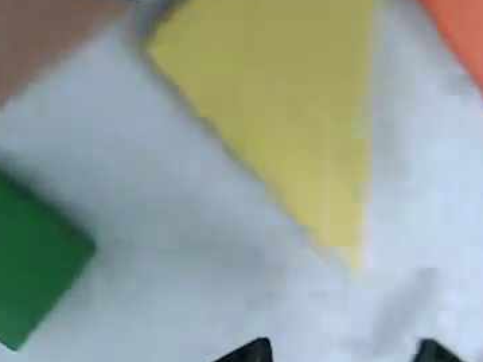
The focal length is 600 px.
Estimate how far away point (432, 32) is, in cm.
12.5
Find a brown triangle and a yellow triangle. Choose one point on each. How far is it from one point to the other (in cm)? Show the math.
Brown triangle: pixel (34, 18), depth: about 12.3 cm
Yellow triangle: pixel (264, 49), depth: about 12.6 cm
Gap across the image: about 4.7 cm
Depth gap = 12.6 - 12.3 = 0.3 cm
Distance = sqrt(gap across the image^2 + depth gap^2) = sqrt(4.7^2 + 0.3^2) = 4.7 cm
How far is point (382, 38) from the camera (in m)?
0.124
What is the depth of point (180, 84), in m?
0.129
